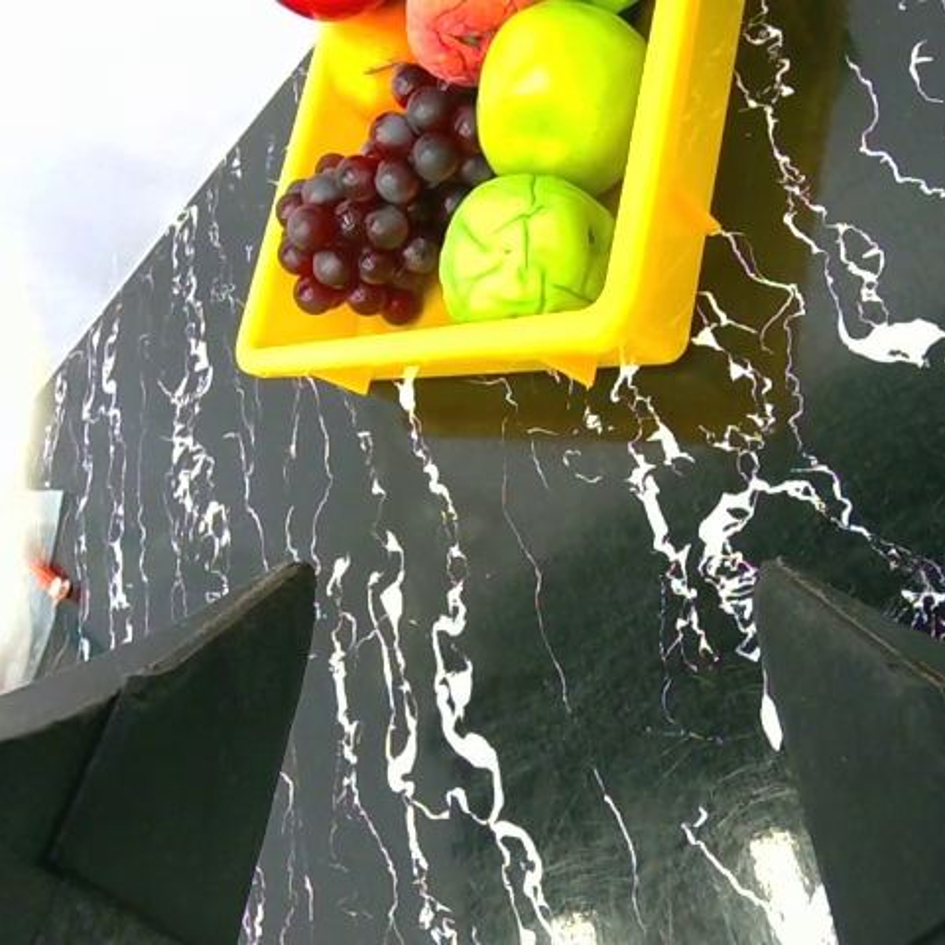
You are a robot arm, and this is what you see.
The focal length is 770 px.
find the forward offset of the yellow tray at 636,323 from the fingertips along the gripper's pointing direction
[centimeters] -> Still 11.5 centimeters.
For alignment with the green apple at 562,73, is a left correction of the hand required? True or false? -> false
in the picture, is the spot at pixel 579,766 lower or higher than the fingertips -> The spot at pixel 579,766 is lower in the picture.
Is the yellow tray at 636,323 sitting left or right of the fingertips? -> That's right.
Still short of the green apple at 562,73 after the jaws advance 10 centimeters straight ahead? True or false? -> true
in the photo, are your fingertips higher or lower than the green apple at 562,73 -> In the photo, the fingertips appear lower than the green apple at 562,73.
